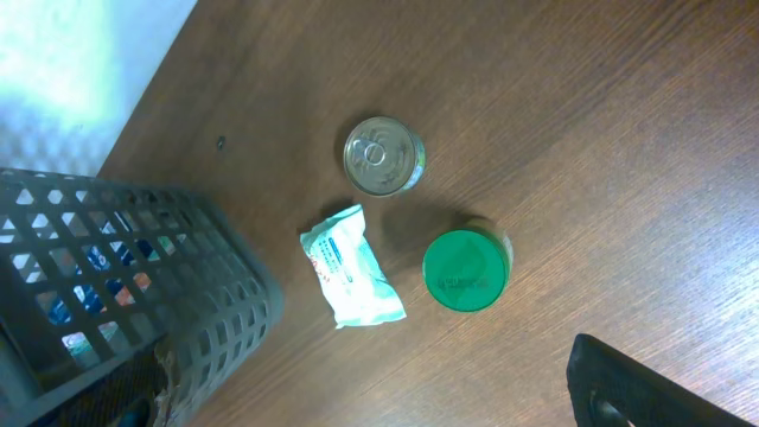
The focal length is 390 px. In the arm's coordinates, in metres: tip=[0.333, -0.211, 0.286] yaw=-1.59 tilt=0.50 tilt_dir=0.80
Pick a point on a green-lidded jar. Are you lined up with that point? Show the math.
Green-lidded jar: pixel (467, 262)
Going straight down, the gripper lands at: (482, 234)
Offset right in the image ≈ -0.011 m
Offset up in the image ≈ -0.022 m
Image right, in the arm's axes = (cos(yaw), sin(yaw)) = (cos(-1.59), sin(-1.59)) = (-0.019, -1.000)
Image up, in the arm's axes = (-sin(yaw), cos(yaw)) = (1.000, -0.019)
Move = offset right × image right + offset up × image up = -0.011 × (-0.019, -1.000) + (-0.022) × (1.000, -0.019) = (-0.022, 0.011) m
Goal = tip + move = (0.333, -0.211) + (-0.022, 0.011) = (0.311, -0.200) m
Length of the move = √((-0.022)² + 0.011²) = 0.025 m
Lined up (within 0.02 m)? 0.025 ≥ 0.02, so no
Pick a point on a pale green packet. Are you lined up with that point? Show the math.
Pale green packet: pixel (359, 292)
Going straight down, the gripper lands at: (482, 234)
Offset right in the image ≈ -0.122 m
Offset up in the image ≈ -0.071 m
Image right, in the arm's axes = (cos(yaw), sin(yaw)) = (cos(-1.59), sin(-1.59)) = (-0.019, -1.000)
Image up, in the arm's axes = (-sin(yaw), cos(yaw)) = (1.000, -0.019)
Move = offset right × image right + offset up × image up = -0.122 × (-0.019, -1.000) + (-0.071) × (1.000, -0.019) = (-0.069, 0.123) m
Goal = tip + move = (0.333, -0.211) + (-0.069, 0.123) = (0.264, -0.088) m
Length of the move = √((-0.069)² + 0.123²) = 0.141 m
Lined up (within 0.02 m)? 0.141 ≥ 0.02, so no
